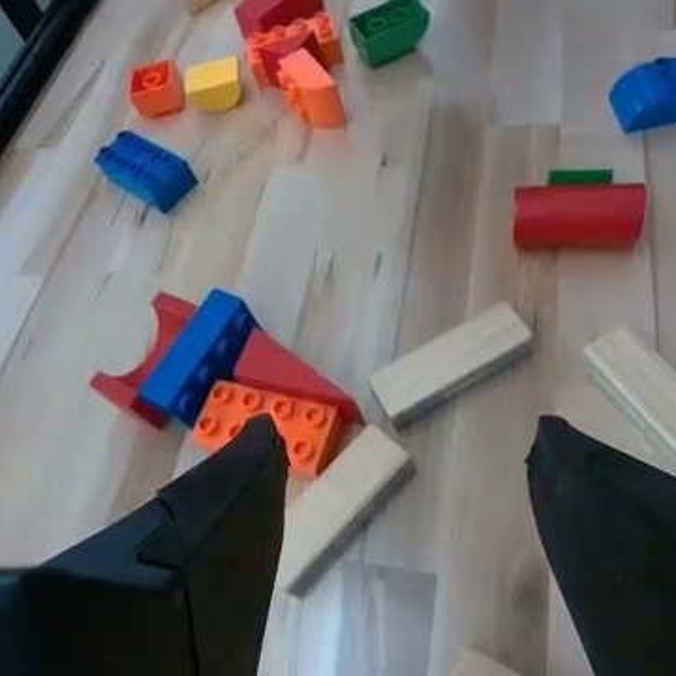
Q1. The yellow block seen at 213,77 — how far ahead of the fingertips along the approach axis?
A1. 36.2 centimeters.

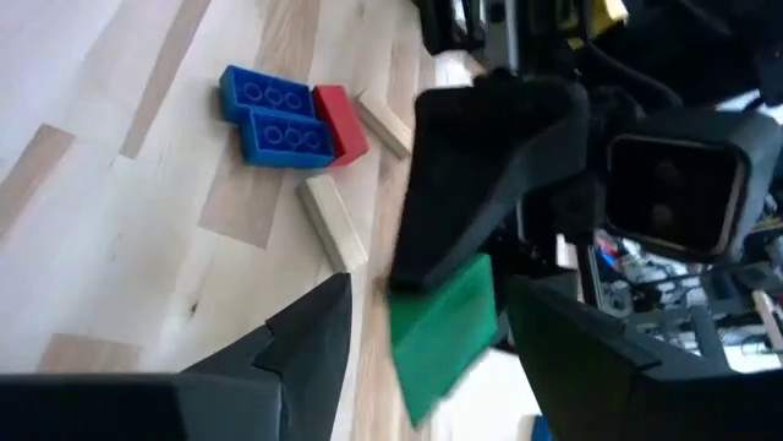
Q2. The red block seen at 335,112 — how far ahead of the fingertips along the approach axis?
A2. 23.2 centimeters.

